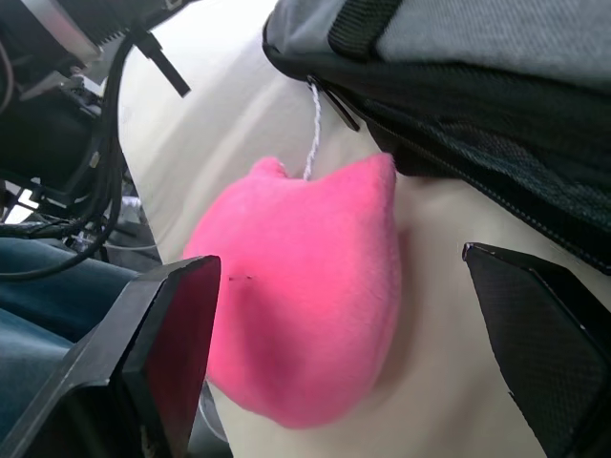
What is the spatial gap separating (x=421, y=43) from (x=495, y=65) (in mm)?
23

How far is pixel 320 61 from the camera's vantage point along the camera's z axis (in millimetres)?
144

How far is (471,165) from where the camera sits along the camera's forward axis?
103 millimetres

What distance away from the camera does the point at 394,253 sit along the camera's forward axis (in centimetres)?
10.4

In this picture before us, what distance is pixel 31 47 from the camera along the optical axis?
165 mm

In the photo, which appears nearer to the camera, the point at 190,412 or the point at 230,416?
the point at 190,412

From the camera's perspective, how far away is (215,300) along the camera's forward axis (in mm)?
97

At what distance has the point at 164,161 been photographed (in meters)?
0.319

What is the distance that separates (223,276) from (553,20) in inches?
3.93

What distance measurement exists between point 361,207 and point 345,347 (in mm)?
38

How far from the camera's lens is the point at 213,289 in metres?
0.095

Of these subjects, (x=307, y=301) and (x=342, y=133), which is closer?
(x=307, y=301)

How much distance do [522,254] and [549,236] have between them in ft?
0.039

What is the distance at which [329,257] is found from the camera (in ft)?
0.331

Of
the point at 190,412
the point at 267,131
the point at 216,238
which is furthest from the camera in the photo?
the point at 267,131

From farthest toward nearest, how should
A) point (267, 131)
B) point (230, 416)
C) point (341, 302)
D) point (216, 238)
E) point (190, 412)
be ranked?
point (267, 131)
point (230, 416)
point (216, 238)
point (341, 302)
point (190, 412)

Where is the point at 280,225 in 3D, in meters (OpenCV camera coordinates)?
(-0.007, -0.001, 0.114)

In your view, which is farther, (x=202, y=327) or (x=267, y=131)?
(x=267, y=131)

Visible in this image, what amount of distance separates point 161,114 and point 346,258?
32.4 cm

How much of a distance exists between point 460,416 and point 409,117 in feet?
0.290

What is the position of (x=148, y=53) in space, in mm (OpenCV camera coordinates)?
(-85, -95, 204)

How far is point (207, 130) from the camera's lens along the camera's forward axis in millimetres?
293

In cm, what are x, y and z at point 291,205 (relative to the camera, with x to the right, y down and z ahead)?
(-0.4, -0.7, 11.7)
